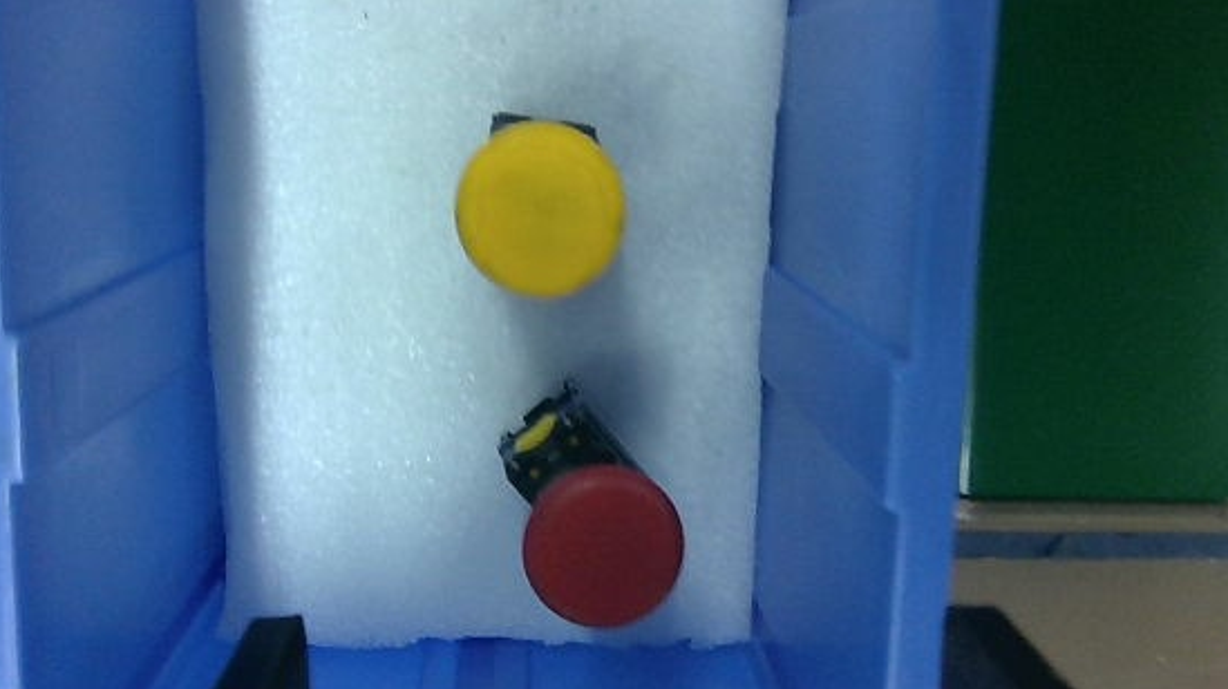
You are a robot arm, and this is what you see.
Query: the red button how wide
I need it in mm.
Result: 37 mm
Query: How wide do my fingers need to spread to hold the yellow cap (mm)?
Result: 37 mm
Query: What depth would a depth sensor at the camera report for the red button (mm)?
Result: 240 mm
